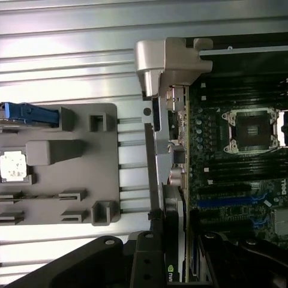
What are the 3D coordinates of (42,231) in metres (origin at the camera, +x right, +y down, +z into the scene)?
(-0.182, 0.157, 0.433)

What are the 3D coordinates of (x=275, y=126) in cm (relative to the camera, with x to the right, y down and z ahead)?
(21.8, -3.0, 37.6)

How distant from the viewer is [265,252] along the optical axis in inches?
3.51

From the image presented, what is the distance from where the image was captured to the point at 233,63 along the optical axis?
29.1 cm

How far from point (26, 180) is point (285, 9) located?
1.744 feet

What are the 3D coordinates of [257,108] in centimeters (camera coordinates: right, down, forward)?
(19.1, -5.9, 38.2)

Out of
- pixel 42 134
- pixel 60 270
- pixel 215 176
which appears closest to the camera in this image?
pixel 60 270

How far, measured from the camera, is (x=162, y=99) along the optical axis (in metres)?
0.260

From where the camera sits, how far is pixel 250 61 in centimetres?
28.6

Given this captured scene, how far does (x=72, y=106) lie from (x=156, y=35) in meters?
0.191

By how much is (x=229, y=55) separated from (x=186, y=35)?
0.183 meters

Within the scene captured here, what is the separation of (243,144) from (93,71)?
286mm

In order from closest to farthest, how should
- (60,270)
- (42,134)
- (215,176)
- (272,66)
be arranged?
(60,270), (272,66), (215,176), (42,134)

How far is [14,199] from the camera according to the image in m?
0.401

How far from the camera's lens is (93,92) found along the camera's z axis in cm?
41.9

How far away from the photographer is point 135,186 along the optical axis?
1.375ft

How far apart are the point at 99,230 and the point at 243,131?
0.305m

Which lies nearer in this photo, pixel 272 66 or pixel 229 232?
pixel 272 66

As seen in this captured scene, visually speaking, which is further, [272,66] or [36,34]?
[36,34]

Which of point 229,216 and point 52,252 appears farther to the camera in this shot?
point 52,252

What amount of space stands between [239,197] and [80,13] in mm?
417

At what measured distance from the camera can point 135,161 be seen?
16.45 inches

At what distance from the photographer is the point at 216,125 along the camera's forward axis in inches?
15.26
